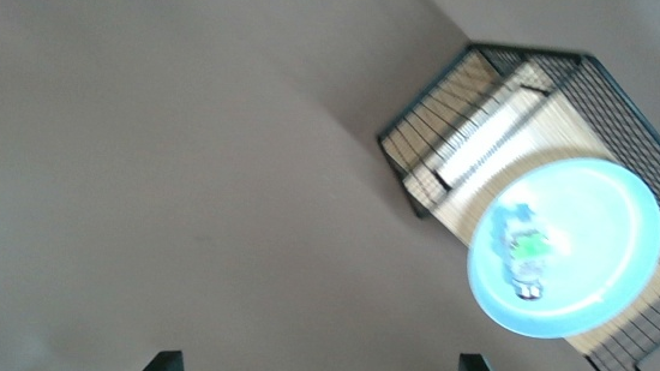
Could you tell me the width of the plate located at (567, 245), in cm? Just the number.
18.5
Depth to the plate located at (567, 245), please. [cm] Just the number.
45.1
